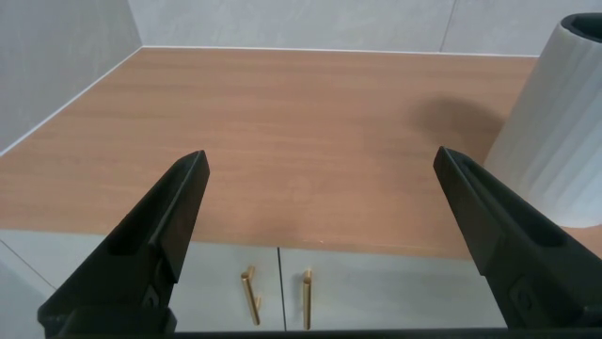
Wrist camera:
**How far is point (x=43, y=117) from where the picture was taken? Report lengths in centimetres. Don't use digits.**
fifty-five centimetres

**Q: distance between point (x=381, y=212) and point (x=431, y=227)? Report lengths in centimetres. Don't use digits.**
six centimetres

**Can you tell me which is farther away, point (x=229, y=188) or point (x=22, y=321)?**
point (x=22, y=321)

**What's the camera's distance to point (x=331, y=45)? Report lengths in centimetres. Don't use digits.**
eighty-one centimetres

